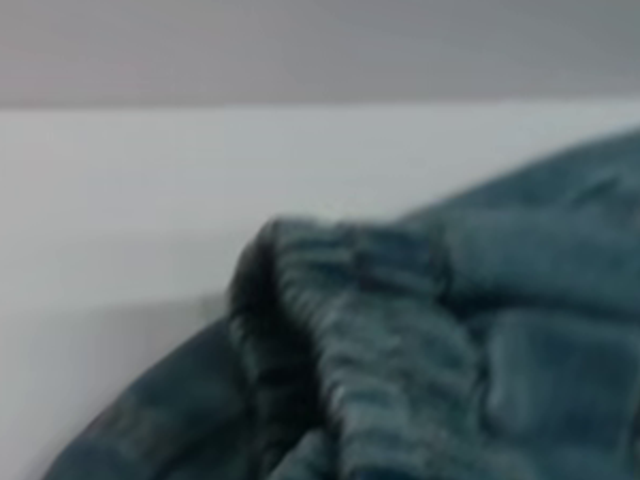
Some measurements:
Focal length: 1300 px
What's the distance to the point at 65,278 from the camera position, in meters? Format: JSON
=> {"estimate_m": 0.317}
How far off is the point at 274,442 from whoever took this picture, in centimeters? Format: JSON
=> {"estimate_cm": 27.4}
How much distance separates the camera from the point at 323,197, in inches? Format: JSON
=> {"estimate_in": 14.6}
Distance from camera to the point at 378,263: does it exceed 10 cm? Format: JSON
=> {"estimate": true}
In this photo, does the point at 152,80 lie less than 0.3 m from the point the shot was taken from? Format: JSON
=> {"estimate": false}
